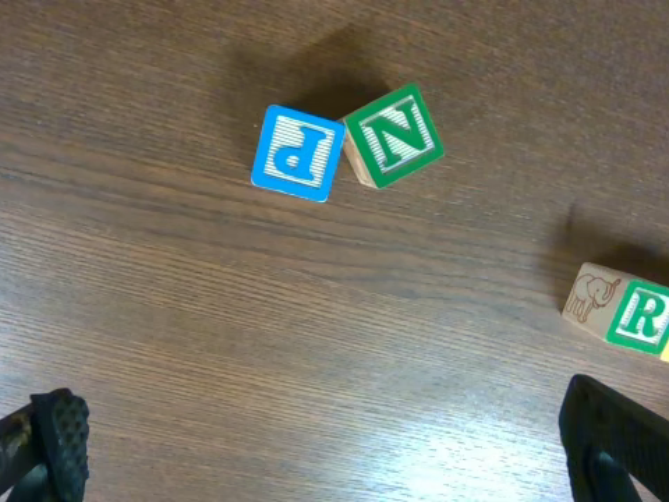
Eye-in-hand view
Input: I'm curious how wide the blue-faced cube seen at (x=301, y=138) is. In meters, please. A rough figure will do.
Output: Something like 0.03 m.
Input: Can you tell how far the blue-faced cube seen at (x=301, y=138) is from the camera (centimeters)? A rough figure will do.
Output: Approximately 17 cm.
